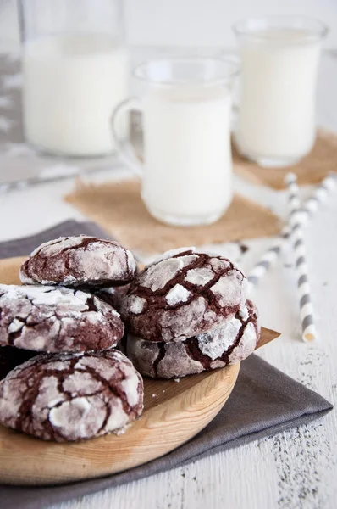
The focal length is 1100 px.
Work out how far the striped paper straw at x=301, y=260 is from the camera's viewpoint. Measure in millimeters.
The distance between the lens and the striped paper straw at x=301, y=260 is 688 millimeters.

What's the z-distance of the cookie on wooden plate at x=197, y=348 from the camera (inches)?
The cookie on wooden plate at x=197, y=348 is at a depth of 20.6 inches.

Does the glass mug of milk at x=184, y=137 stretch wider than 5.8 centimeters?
Yes

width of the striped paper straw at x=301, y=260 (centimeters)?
In reality, the striped paper straw at x=301, y=260 is 0.6 centimeters wide.

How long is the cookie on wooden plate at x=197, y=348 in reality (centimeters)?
The estimate for the length of the cookie on wooden plate at x=197, y=348 is 6.1 centimeters.

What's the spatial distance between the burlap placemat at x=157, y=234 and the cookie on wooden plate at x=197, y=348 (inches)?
The estimated distance from the cookie on wooden plate at x=197, y=348 to the burlap placemat at x=157, y=234 is 8.7 inches.

